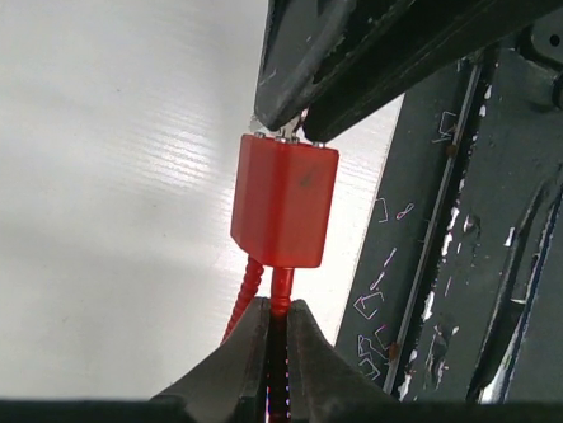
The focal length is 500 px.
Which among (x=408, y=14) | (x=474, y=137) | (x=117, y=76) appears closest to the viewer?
(x=408, y=14)

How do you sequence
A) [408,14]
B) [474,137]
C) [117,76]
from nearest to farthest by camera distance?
1. [408,14]
2. [117,76]
3. [474,137]

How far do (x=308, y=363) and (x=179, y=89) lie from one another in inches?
6.98

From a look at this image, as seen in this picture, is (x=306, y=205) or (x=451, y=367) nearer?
(x=306, y=205)

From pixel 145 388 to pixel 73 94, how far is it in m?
0.142

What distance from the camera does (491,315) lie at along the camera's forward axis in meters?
0.271

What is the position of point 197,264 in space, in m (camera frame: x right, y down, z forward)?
(-0.041, 0.026, 0.240)

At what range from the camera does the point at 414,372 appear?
0.262 metres

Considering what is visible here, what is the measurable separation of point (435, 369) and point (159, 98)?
0.659ft

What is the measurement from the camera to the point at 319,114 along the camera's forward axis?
0.417 feet

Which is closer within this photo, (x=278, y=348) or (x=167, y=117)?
(x=278, y=348)

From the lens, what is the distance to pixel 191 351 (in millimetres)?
240

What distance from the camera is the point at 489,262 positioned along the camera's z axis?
27.0cm

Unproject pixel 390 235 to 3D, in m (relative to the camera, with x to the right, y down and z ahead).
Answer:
(0.062, 0.014, 0.278)

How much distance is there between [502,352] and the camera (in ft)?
0.886

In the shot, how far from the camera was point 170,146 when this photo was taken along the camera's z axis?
0.236 m

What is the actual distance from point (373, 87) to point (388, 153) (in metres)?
0.149

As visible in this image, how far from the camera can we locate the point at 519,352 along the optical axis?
270mm

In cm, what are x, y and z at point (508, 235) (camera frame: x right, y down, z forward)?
(12.6, 1.3, 27.1)

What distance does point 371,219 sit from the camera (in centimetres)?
27.5

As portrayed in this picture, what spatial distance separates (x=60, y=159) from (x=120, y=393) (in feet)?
0.374

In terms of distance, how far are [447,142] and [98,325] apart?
21.1cm
